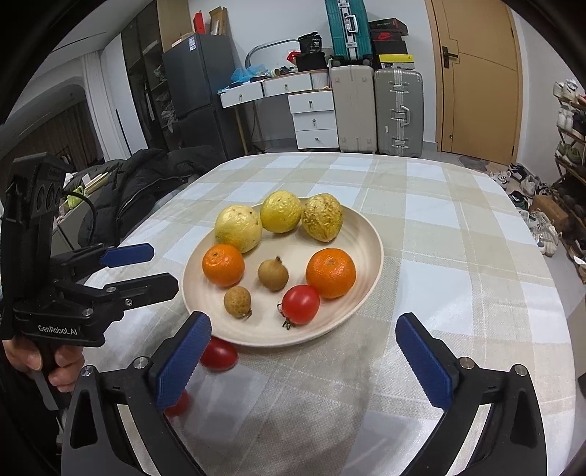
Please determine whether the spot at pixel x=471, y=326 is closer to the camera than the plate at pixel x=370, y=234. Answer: yes
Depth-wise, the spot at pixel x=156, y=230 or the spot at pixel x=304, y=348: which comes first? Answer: the spot at pixel x=304, y=348
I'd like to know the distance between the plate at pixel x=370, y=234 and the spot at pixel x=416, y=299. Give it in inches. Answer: 3.1 inches
